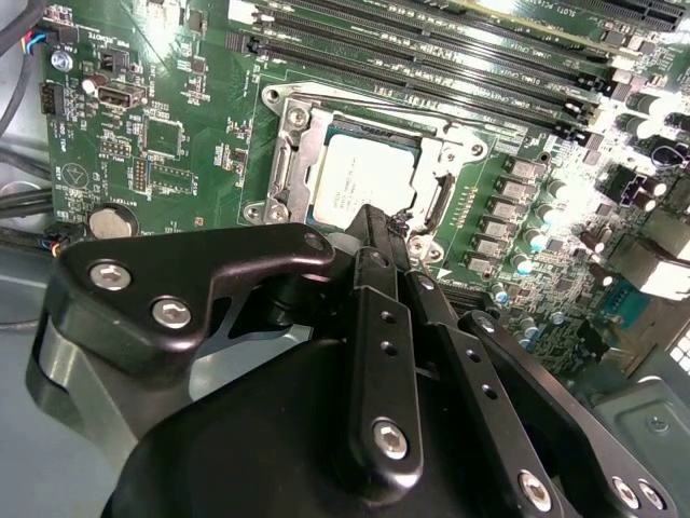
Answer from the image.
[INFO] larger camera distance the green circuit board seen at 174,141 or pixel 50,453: the green circuit board seen at 174,141
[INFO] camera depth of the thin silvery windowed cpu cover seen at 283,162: 7.5 inches
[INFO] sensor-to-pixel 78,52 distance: 6.9 inches
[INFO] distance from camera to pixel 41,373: 2.9 inches
